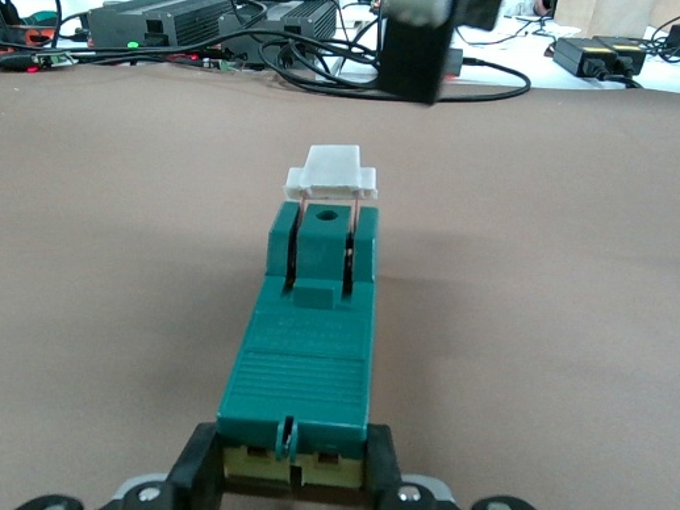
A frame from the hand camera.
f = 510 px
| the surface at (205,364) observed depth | 19.9 cm |
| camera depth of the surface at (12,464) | 15.8 cm |
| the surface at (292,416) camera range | 14.1 cm |
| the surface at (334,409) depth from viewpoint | 14.4 cm |
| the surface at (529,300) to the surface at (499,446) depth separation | 7.1 cm |
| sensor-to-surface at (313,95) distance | 53.5 cm |
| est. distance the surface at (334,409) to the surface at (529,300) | 13.4 cm |
